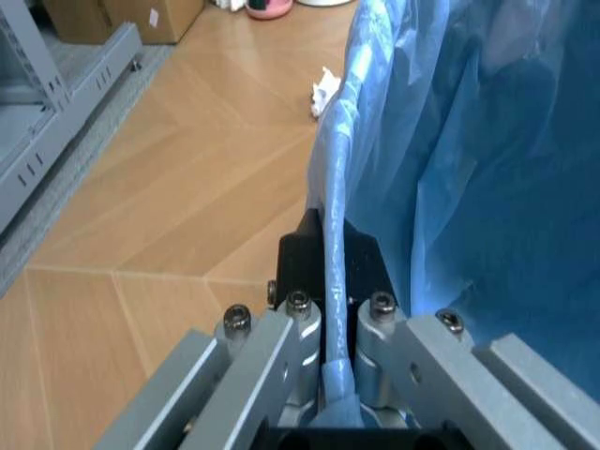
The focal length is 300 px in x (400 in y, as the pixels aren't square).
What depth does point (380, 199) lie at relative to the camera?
217mm

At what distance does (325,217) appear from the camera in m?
0.104

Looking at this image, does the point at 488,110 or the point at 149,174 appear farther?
the point at 149,174

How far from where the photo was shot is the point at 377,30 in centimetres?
13.4

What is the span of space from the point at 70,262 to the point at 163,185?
0.226m

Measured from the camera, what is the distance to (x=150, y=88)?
101.1 cm

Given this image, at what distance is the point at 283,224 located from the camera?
0.648m

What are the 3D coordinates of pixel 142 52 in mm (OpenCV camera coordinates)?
(-611, -510, 1175)

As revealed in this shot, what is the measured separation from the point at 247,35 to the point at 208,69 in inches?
9.40

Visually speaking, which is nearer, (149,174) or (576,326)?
(576,326)

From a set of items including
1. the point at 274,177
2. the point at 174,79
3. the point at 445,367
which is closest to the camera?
the point at 445,367

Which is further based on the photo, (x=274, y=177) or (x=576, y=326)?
(x=274, y=177)

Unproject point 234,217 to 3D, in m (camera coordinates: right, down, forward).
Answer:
(-0.140, -0.016, 0.670)

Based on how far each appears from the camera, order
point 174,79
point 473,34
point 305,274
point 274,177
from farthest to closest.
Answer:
1. point 174,79
2. point 274,177
3. point 473,34
4. point 305,274

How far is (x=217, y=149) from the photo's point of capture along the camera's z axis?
0.808 metres

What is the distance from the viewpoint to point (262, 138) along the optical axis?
821 millimetres

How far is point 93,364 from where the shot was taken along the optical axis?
1.650 ft

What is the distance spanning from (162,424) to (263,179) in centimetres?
67.8

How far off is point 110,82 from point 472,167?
42.82 inches

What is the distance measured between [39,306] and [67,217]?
7.32 inches

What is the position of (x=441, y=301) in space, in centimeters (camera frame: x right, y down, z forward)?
(12.4, 4.9, 26.2)

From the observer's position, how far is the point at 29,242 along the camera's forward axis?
0.664 m

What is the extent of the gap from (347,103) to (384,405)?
83 millimetres
